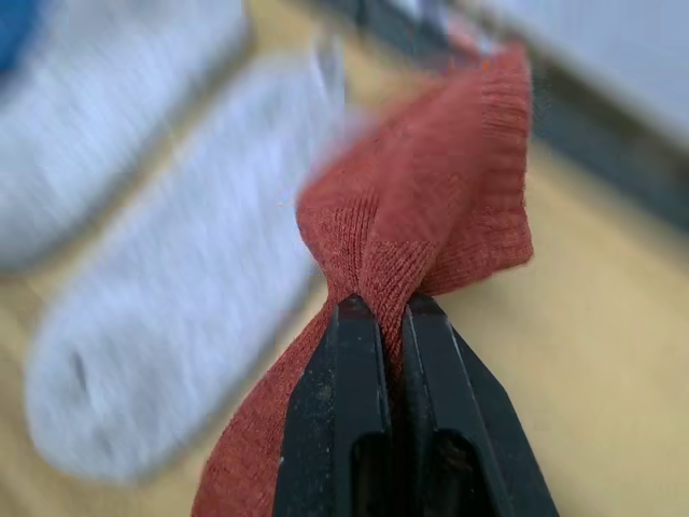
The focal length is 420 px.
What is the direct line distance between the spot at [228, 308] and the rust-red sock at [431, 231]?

111 mm.

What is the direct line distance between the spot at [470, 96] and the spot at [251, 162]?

119 mm.

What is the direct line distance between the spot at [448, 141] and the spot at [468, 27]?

137 mm.

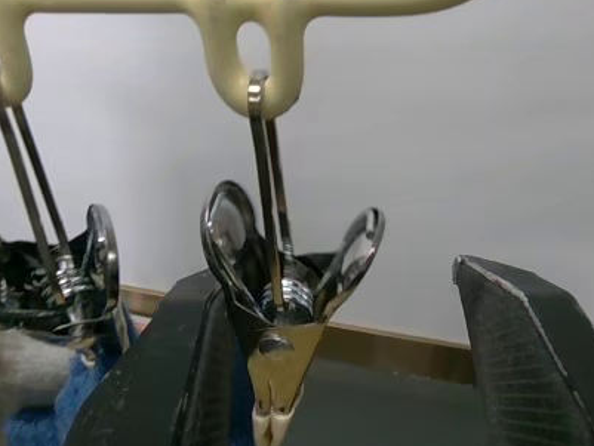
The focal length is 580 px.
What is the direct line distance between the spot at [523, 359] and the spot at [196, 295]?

48 mm.

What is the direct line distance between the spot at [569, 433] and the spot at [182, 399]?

44 mm.

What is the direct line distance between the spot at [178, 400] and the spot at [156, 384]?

4 mm.

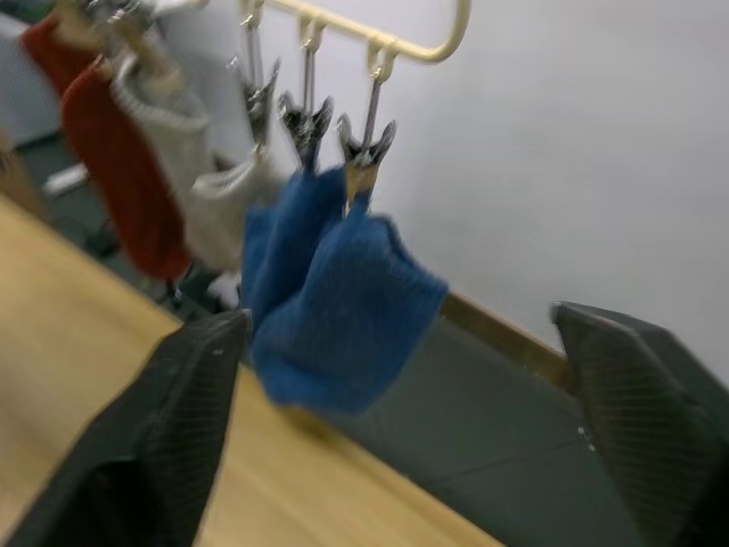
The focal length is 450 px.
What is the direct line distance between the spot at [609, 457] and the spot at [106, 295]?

392 mm.

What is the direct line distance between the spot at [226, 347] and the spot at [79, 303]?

352 mm.

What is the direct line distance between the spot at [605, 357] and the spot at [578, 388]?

14 mm.

